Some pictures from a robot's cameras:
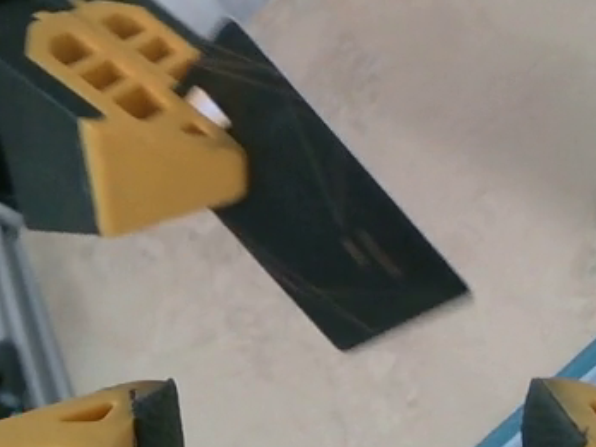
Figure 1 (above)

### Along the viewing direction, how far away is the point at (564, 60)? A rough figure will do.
18 in.

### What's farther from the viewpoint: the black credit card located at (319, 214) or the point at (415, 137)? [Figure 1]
The point at (415, 137).

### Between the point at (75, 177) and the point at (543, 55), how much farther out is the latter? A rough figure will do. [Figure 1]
12 in.

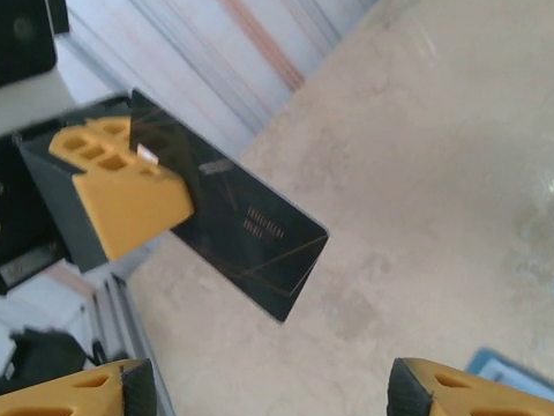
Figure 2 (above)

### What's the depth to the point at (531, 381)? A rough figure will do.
11 in.

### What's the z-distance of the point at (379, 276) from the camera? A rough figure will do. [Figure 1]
7 in.

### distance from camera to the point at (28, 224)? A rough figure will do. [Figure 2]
8 in.

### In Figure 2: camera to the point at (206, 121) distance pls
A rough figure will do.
31 in.

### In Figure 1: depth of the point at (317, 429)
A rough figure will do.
16 in.

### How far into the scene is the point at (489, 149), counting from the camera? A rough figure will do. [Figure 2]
17 in.

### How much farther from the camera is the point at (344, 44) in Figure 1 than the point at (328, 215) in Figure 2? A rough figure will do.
4 in.

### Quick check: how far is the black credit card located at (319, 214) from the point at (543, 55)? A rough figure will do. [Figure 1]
14 in.

